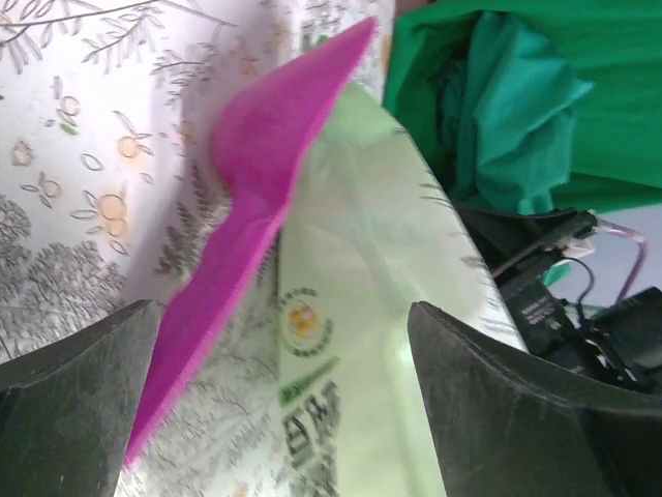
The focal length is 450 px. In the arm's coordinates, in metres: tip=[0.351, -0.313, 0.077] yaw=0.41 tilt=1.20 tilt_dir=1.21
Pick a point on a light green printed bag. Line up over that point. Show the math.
Light green printed bag: pixel (377, 253)
Going straight down, the gripper lands at: (176, 293)
Gap right in the image ≈ 0.090 m
Gap up in the image ≈ 0.008 m
Image right, in the arm's axes = (cos(yaw), sin(yaw)) = (cos(0.41), sin(0.41)) = (0.917, 0.399)
Image up, in the arm's axes = (-sin(yaw), cos(yaw)) = (-0.399, 0.917)
Move = gap right × image right + gap up × image up = 0.090 × (0.917, 0.399) + 0.008 × (-0.399, 0.917) = (0.079, 0.043) m
Target = tip + move = (0.351, -0.313) + (0.079, 0.043) = (0.430, -0.270) m
Length of the move = √(0.079² + 0.043²) = 0.090 m
Lined up before moving (within 0.02 m)? 0.090 ≥ 0.02, so no
